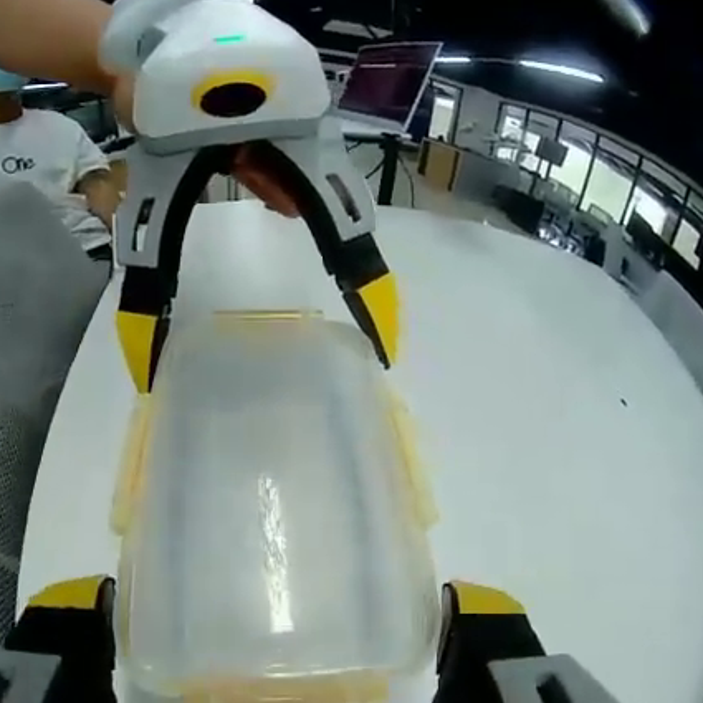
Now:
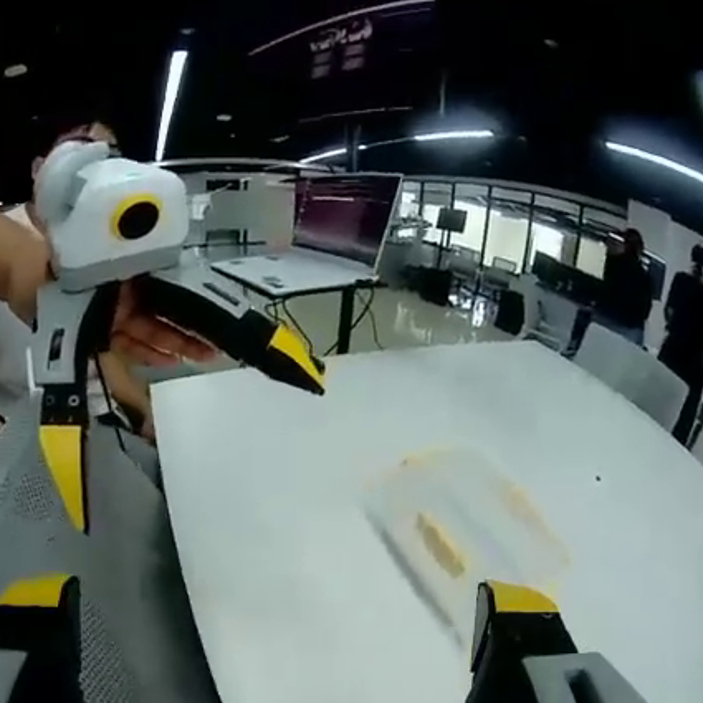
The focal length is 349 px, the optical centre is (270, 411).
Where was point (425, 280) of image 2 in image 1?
[515, 203]
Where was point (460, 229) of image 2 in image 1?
[559, 163]
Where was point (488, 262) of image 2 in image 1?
[585, 207]
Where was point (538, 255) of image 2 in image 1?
[635, 216]
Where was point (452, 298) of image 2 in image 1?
[541, 231]
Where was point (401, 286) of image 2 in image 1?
[488, 203]
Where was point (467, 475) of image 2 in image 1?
[442, 324]
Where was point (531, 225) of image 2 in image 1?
[635, 188]
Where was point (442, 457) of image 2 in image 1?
[419, 300]
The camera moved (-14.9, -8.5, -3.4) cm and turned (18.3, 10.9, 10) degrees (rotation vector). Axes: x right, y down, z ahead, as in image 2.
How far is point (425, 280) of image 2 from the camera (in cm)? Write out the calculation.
In image 1: (515, 203)
Lens distortion: too large to triangulate
Estimated depth ~ 444.2 cm
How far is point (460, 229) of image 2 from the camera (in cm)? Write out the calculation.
In image 1: (559, 163)
Lens distortion: too large to triangulate
Estimated depth ~ 378.5 cm
